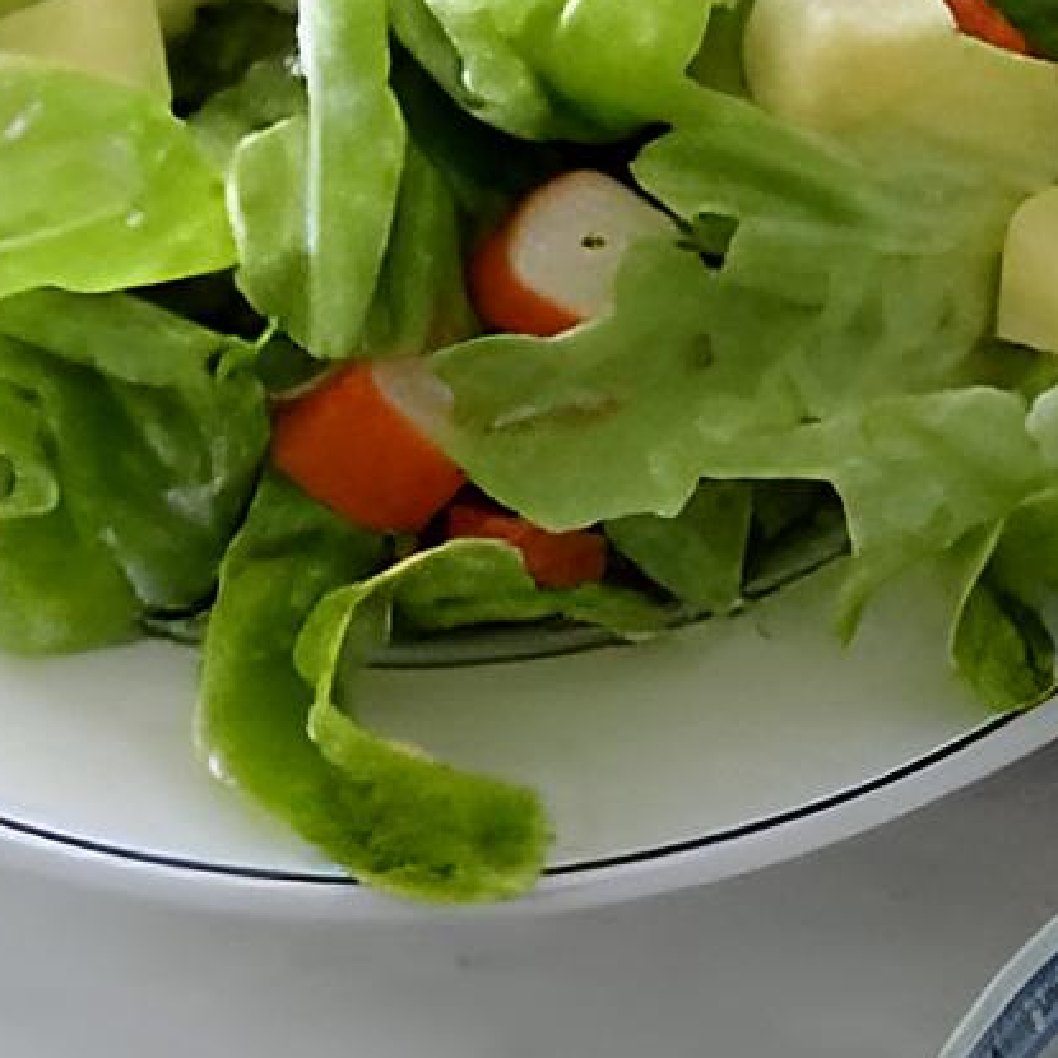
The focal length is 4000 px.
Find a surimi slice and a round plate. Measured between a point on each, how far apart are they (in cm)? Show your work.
Surimi slice: pixel (559, 253), depth ≈ 48.3 cm
Round plate: pixel (123, 717), depth ≈ 46.3 cm
Gap across the image ≈ 7.3 cm
Depth gap = 48.3 - 46.3 = 2.0 cm
Distance = sqrt(gap across the image^2 + depth gap^2) = sqrt(7.3^2 + 2.0^2) = 7.6 cm
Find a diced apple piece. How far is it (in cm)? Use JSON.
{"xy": [901, 70], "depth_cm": 47.9}
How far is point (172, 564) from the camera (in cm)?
47.5
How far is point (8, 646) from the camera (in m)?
0.468
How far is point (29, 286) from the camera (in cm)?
47.5
